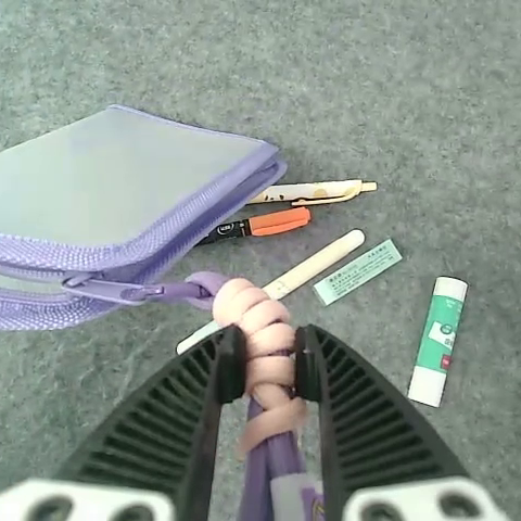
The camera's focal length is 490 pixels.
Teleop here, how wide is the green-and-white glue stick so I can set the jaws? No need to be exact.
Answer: 2 cm
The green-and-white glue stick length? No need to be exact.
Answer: 8 cm
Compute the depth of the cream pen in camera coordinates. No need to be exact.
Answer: 34 cm
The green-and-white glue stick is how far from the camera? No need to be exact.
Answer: 31 cm
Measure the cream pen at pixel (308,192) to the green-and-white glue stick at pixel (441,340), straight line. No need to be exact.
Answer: 13 cm
